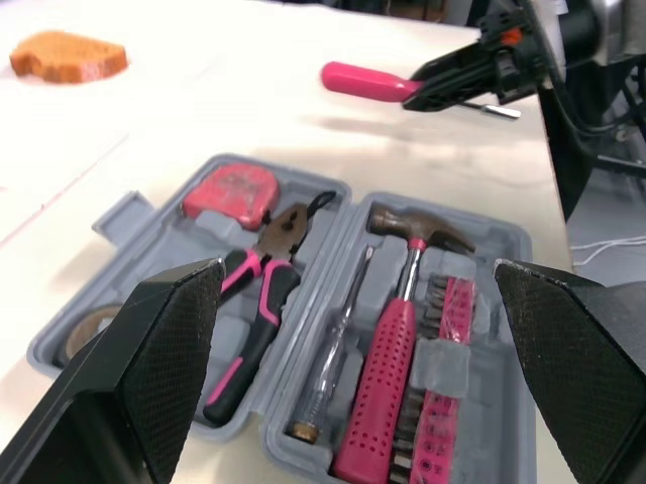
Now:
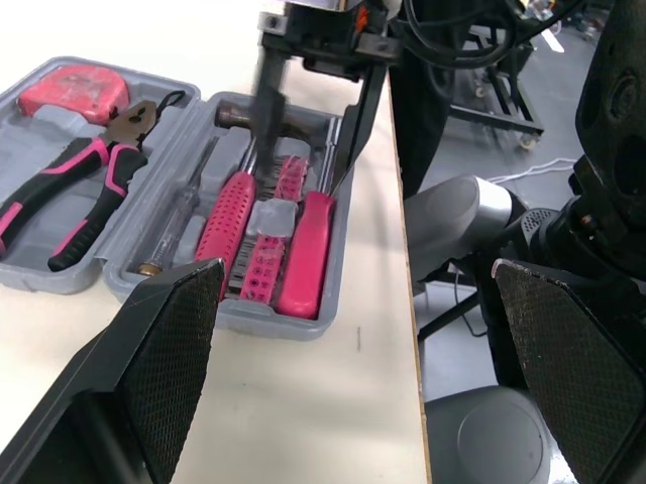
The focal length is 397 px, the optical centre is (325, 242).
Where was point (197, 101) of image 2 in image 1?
[349, 203]
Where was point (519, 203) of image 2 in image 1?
out of view
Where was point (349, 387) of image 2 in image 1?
out of view
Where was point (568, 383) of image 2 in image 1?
on the gripper
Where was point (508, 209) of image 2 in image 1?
out of view
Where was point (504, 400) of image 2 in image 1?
out of view
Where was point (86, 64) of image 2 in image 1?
[242, 161]
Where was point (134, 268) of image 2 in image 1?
[288, 429]
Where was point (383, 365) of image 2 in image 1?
out of view
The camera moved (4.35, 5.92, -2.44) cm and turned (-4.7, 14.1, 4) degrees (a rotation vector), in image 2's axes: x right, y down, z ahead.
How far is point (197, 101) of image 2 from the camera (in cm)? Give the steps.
Match in image 1: (349, 203)
Lens distortion: small
With the camera's turn undone = (349, 203) rotated by (4.7, -14.1, -4) degrees = (246, 171)
Parallax in y = 171 - 101 = 70 px
Pixels from centre = 171 - 242 = -71 px
Depth = (focal length * move down - pixels from centre * move ahead) / parallax = (397 * 5.92 - (-71) * (-2.44)) / 70 = (2350.24 - 173.24) / 70 = 2177 / 70 = 31.1 cm
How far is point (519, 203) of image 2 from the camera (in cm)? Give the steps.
Match in image 1: out of view, so can't triangulate
Depth by eye ~ 40.6 cm
